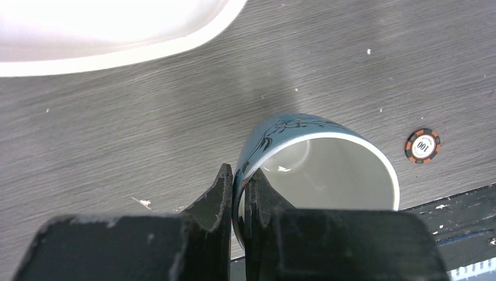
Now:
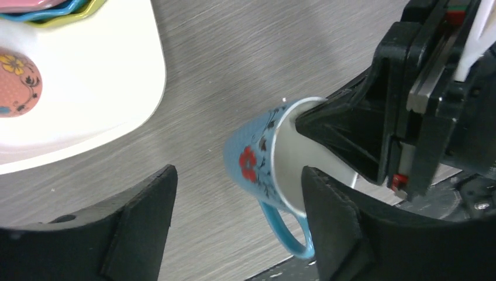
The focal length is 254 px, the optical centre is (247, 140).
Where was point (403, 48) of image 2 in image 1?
moved
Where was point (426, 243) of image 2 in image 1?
on the gripper
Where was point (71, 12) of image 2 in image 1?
out of view
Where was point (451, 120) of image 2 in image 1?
moved
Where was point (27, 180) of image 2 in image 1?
[11, 90]
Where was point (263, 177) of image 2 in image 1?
moved
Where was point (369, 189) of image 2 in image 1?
[426, 177]
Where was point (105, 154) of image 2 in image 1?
[125, 76]
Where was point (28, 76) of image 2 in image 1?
out of view
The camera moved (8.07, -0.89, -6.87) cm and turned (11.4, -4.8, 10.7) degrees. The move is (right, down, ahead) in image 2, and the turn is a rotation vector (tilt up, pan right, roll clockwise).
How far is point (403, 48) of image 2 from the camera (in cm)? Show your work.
Match in image 1: it moved, so can't triangulate
Estimated depth ≈ 9.8 cm
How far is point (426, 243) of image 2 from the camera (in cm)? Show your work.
Match in image 1: it moves with the camera, so can't triangulate
Estimated depth ≈ 5.1 cm
